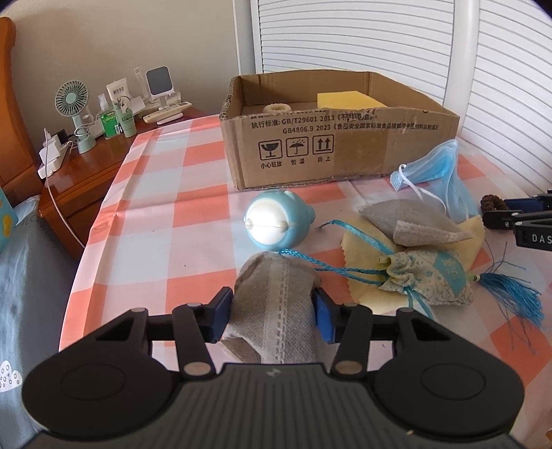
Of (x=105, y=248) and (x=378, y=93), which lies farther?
(x=378, y=93)

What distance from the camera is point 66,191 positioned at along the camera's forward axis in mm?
411

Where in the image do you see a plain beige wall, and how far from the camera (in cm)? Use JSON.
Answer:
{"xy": [121, 41], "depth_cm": 55.4}

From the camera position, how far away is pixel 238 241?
0.687ft

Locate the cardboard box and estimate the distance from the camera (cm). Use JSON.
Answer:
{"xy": [338, 138], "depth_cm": 22.0}

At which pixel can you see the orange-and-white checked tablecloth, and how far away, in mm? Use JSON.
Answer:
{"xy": [166, 221], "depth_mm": 230}

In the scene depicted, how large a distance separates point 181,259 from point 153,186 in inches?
4.92

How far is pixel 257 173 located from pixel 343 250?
112 mm

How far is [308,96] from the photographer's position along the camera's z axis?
0.411 metres

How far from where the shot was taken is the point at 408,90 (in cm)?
29.3

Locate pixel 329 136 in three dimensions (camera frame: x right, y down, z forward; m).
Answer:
(0.051, -0.086, 0.218)

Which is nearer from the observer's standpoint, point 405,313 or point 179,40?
point 405,313

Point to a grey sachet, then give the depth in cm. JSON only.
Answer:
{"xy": [273, 304], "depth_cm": 12.7}

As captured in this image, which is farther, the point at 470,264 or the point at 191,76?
the point at 191,76

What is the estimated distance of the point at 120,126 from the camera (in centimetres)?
57.6

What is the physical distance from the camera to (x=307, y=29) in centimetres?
58.5

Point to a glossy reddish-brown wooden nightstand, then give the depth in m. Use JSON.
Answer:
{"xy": [86, 180], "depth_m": 0.429}

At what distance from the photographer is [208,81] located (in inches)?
32.98

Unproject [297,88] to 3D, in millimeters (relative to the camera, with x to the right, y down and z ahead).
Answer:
(42, -252, 400)

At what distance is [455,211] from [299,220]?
151 millimetres

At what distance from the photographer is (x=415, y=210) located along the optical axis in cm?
17.1

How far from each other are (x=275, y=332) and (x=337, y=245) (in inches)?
4.04
